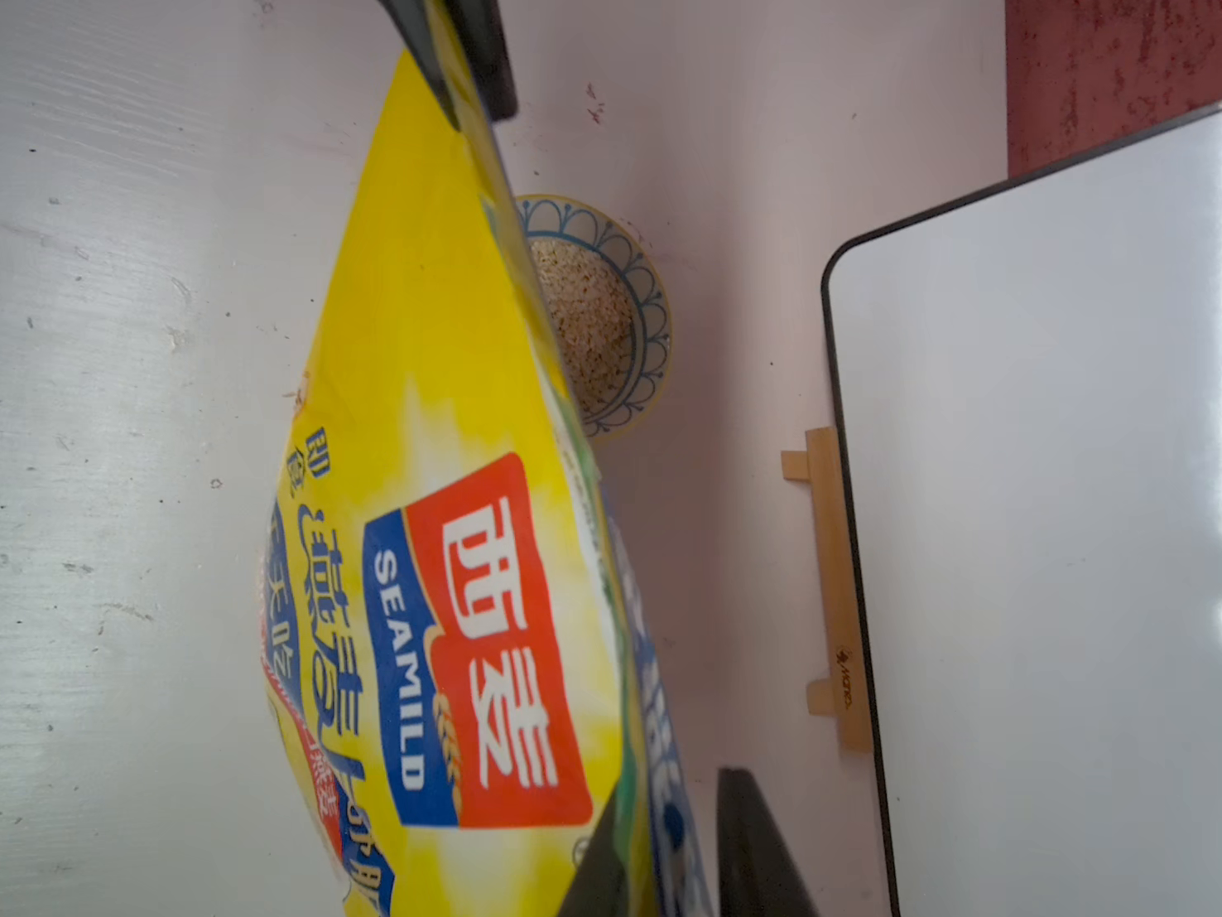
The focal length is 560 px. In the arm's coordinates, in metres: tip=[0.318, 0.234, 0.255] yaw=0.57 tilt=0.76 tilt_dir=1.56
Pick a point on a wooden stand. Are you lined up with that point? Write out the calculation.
Wooden stand: at (836, 593)
Where the gripper would land if lowered vertically: (682, 806)
Offset right in the image ≈ 0.205 m
Offset up in the image ≈ 0.029 m
Image right, in the arm's axes = (cos(yaw), sin(yaw)) = (cos(0.57), sin(0.57)) = (0.842, 0.540)
Image up, in the arm's axes = (-sin(yaw), cos(yaw)) = (-0.540, 0.842)
Move = offset right × image right + offset up × image up = 0.205 × (0.842, 0.540) + 0.029 × (-0.540, 0.842) = (0.157, 0.135) m
Target = tip + move = (0.318, 0.234) + (0.157, 0.135) = (0.475, 0.369) m
Distance to move = √(0.157² + 0.135²) = 0.207 m
Lined up (within 0.02 m)? 0.207 ≥ 0.02, so no
